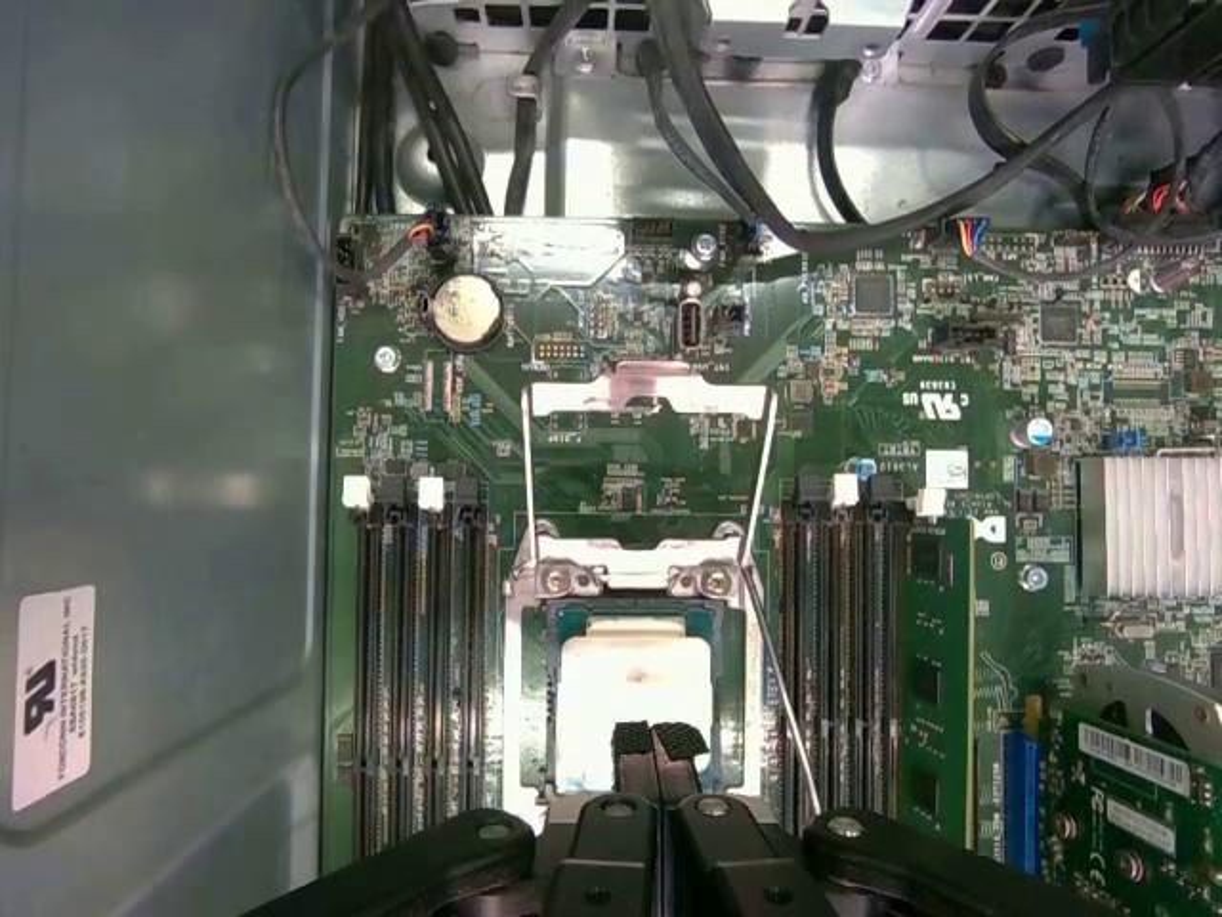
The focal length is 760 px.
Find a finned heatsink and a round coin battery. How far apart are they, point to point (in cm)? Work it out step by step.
Finned heatsink: pixel (1146, 526), depth ≈ 21.9 cm
Round coin battery: pixel (461, 310), depth ≈ 22.0 cm
Gap in the image plane ≈ 21.0 cm
Depth gap = 22.0 - 21.9 = 0.1 cm
Straight-line distance = √(gap in the image plane² + depth gap²) = √(21.0² + 0.1²) = 21.0 cm
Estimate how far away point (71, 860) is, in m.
0.117
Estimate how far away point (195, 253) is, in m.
0.150
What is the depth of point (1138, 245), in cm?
22.4
